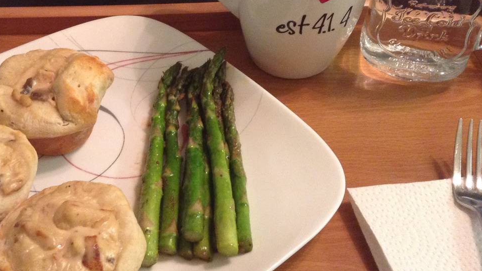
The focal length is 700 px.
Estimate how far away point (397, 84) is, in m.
0.461
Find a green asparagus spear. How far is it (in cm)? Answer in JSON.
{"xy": [219, 166], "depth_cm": 39.6}
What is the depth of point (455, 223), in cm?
37.5
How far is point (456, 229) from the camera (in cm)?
37.2
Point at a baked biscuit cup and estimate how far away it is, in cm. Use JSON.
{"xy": [68, 253], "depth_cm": 33.4}
